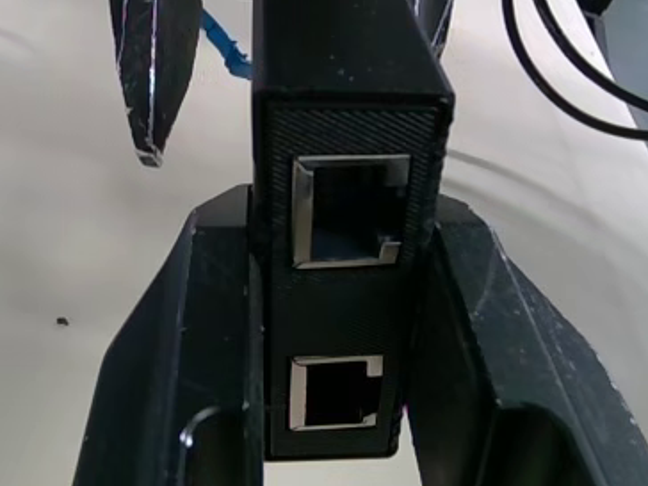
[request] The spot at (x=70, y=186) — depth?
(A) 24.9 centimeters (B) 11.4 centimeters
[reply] A
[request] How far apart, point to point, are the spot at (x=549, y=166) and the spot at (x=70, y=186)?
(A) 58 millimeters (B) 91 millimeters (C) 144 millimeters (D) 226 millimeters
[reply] D
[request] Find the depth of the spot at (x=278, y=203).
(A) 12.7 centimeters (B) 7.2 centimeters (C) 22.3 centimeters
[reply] B
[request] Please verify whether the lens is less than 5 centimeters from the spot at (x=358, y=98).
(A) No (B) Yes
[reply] A
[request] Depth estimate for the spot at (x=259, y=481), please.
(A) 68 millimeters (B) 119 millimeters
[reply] A
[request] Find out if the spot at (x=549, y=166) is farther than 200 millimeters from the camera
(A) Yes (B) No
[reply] A
